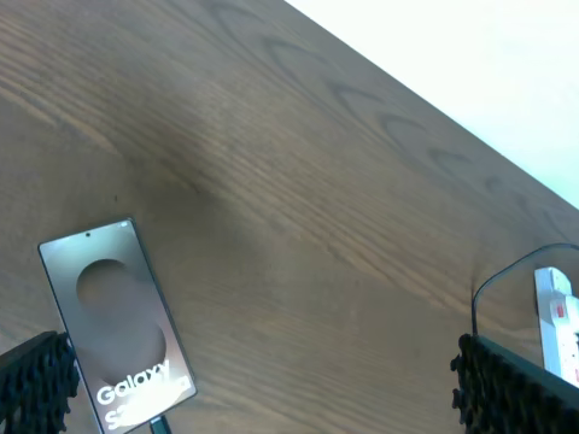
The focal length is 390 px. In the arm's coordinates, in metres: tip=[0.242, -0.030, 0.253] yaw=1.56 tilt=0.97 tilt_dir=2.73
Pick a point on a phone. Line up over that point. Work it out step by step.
Phone: pixel (115, 312)
Going straight down, the gripper lands at: (108, 375)
Error right in the image ≈ -0.003 m
Error up in the image ≈ 0.047 m
Image right, in the arm's axes = (cos(yaw), sin(yaw)) = (cos(1.56), sin(1.56)) = (0.011, 1.000)
Image up, in the arm's axes = (-sin(yaw), cos(yaw)) = (-1.000, 0.011)
Move = error right · image right + error up · image up = -0.003 · (0.011, 1.000) + 0.047 · (-1.000, 0.011) = (-0.047, -0.002) m
New position = tip + move = (0.242, -0.030) + (-0.047, -0.002) = (0.195, -0.032) m
Length of the move = √((-0.047)² + (-0.002)²) = 0.047 m
Lined up before the move (within 0.02 m)? 0.047 ≥ 0.02, so no
